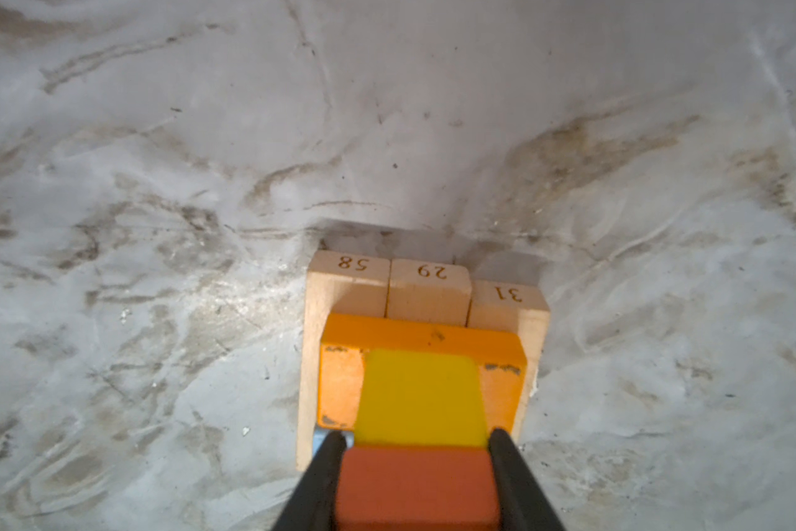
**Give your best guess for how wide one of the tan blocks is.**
It's about 0.017 meters across.

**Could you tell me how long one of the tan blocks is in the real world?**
I'd say 0.025 meters.

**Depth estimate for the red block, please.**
Roughly 0.075 meters from the viewpoint.

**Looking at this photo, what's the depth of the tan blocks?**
Looks like 0.124 meters.

